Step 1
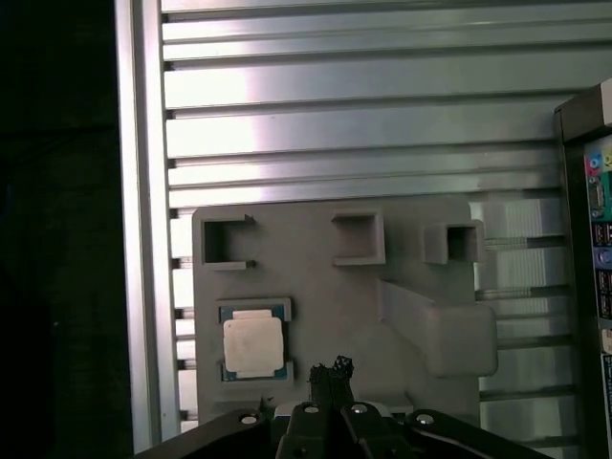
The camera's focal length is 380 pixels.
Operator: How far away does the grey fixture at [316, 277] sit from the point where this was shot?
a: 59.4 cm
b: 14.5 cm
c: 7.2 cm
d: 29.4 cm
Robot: d
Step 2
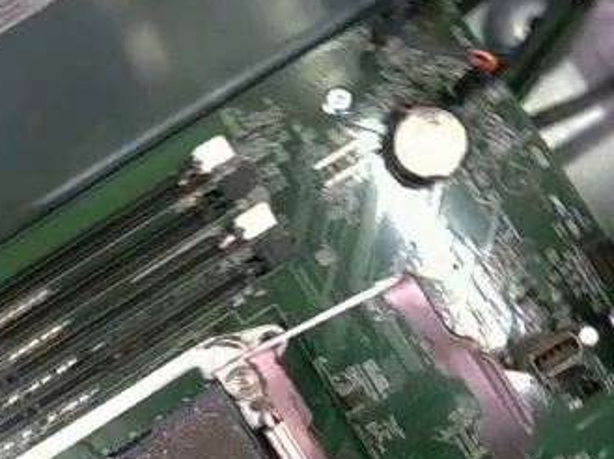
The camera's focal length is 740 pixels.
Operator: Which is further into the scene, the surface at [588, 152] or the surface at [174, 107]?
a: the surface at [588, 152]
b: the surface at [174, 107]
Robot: a
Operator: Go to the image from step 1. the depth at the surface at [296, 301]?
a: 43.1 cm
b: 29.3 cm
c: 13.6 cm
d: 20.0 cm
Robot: b
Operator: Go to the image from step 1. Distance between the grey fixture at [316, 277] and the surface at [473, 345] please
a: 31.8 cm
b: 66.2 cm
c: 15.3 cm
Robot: c
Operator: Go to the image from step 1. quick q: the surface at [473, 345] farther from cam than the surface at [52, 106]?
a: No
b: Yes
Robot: a
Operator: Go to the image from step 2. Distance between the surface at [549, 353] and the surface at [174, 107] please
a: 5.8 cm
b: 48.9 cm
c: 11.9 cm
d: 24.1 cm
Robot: c
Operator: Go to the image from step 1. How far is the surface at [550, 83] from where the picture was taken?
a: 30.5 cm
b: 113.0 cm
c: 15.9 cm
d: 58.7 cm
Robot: a
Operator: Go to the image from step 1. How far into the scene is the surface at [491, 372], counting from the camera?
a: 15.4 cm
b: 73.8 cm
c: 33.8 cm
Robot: a
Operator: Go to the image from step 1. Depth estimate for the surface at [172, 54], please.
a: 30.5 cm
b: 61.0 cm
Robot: a
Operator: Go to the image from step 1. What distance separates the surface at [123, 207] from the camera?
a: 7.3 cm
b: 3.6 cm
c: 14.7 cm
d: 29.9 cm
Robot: d
